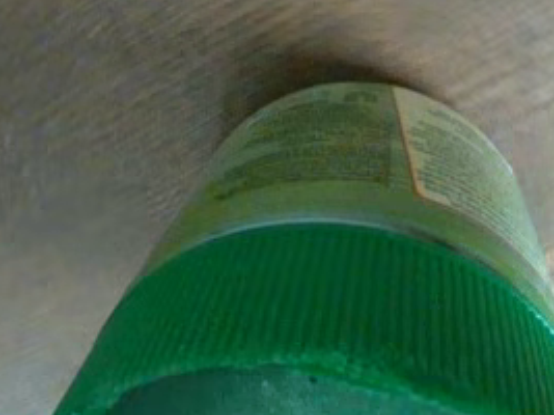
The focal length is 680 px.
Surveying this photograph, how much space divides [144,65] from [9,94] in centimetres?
3.2

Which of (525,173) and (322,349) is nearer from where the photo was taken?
(322,349)

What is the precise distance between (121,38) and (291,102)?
0.039m

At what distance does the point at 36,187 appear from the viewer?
6.14 inches

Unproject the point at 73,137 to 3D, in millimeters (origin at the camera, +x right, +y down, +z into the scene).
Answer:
(-44, -15, 148)

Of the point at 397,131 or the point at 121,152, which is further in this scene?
the point at 121,152

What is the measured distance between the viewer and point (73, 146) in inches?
5.88

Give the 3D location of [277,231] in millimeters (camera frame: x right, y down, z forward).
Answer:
(0, 3, 78)

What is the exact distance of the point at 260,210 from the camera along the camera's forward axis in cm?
8.4

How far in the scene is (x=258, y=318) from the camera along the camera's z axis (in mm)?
65

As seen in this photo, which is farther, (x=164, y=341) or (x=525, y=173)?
(x=525, y=173)

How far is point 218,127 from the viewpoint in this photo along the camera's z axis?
141 millimetres

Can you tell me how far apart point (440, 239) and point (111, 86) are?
0.088 meters

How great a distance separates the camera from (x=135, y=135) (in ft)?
0.476

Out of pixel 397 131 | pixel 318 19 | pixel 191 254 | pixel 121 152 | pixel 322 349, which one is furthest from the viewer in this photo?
pixel 121 152

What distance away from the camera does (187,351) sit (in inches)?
2.51

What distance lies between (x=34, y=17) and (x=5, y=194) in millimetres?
43

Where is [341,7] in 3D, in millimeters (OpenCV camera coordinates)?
(12, -37, 125)

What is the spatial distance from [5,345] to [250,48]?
0.350 feet

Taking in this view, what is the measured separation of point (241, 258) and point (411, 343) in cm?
2.2

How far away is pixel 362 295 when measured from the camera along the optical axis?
67 mm

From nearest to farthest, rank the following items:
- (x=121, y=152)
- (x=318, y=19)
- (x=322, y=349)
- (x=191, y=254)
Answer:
(x=322, y=349), (x=191, y=254), (x=318, y=19), (x=121, y=152)

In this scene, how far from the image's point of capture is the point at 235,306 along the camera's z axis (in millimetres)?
67
